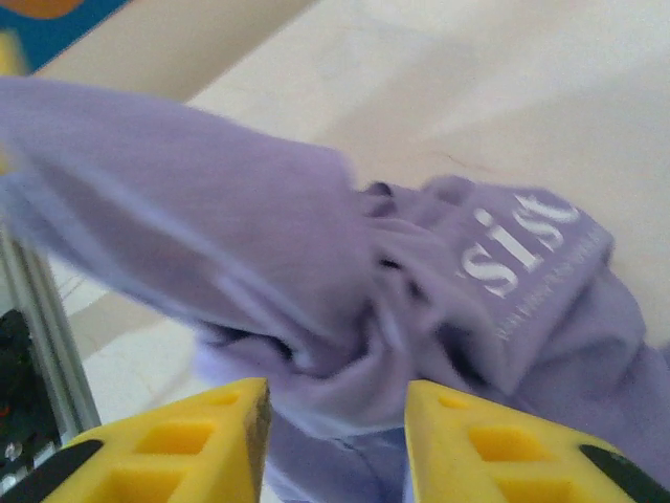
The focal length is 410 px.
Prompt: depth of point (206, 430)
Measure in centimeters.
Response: 7.1 cm

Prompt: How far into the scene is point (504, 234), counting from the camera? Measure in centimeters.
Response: 26.0 cm

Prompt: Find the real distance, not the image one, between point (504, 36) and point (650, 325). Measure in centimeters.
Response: 35.8 cm

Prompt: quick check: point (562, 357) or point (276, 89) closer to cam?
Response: point (562, 357)

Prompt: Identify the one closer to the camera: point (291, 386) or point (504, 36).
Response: point (291, 386)

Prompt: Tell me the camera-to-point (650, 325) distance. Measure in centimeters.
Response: 26.9 cm

